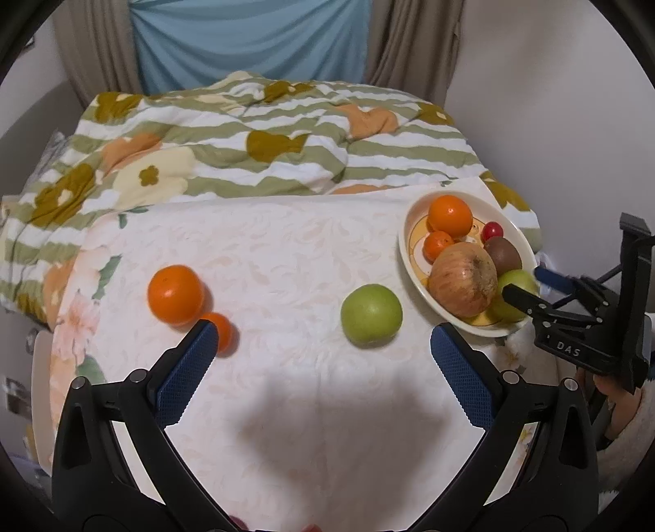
Input: How wide should I open the fingers to get around the green apple located at (371, 313)? Roughly is fine.
Output: 5 centimeters
Input: How far are the small orange located at (176, 292) and the green apple located at (371, 313) from each other? Roughly is fine.
Output: 17 centimeters
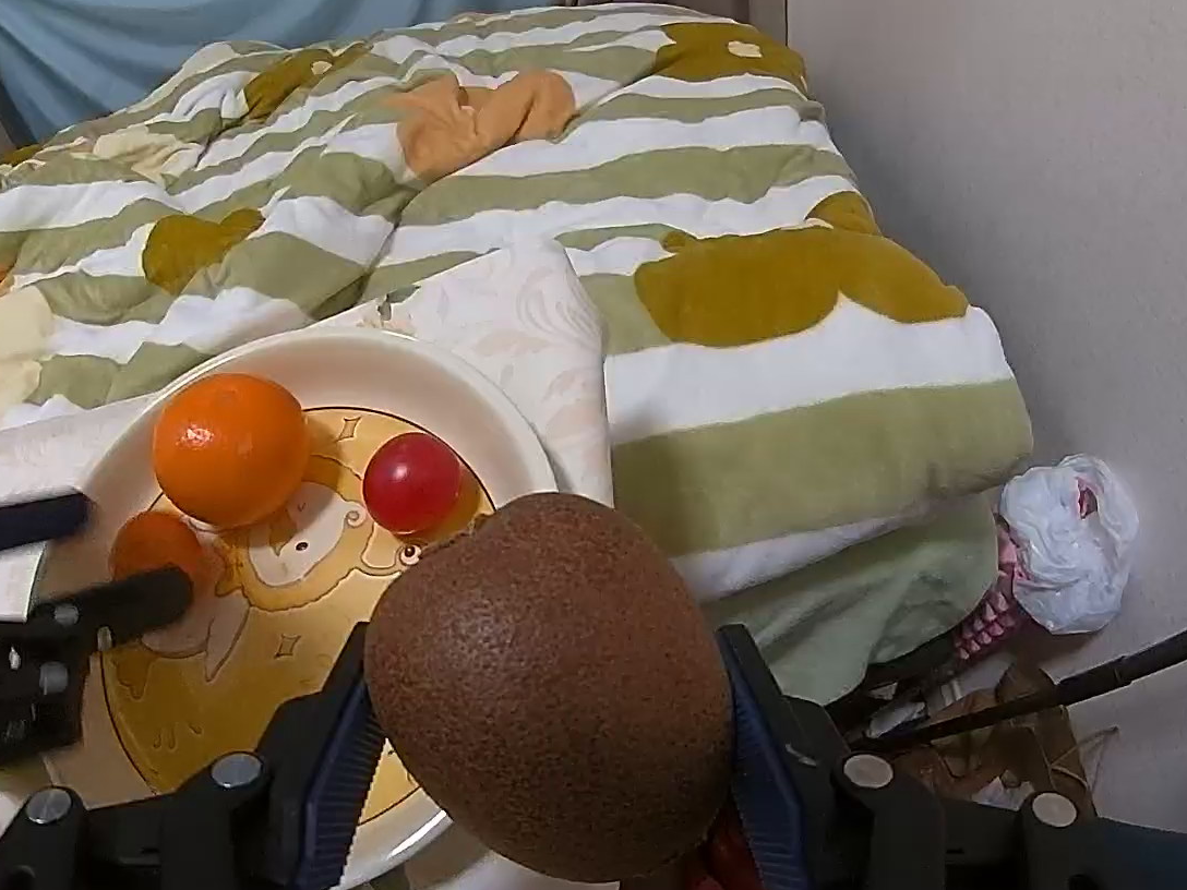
Input: How far are the striped flowered blanket located at (803, 388) and the cherry tomato located at (409, 477) from each other? Roughly is fine.
Output: 26 centimeters
